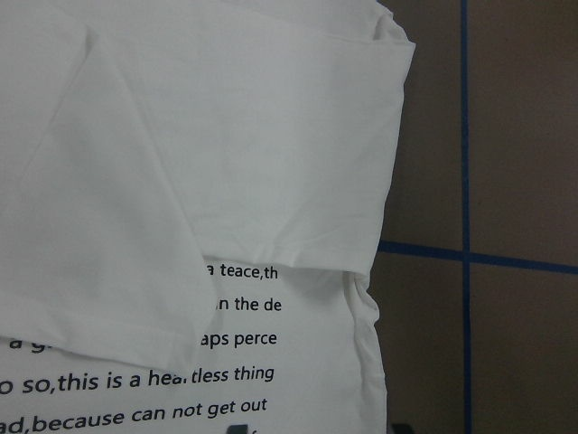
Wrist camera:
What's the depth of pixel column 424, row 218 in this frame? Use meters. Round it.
The camera is 0.37 meters from pixel column 424, row 218.
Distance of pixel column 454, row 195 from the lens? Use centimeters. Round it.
About 39 centimeters.
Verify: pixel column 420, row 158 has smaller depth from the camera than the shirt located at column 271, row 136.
nope
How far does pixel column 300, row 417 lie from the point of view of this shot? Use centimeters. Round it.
Somewhere near 29 centimeters.
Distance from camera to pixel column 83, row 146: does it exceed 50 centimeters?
nope
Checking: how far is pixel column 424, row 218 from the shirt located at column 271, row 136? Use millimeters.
Best guess: 159 millimeters.
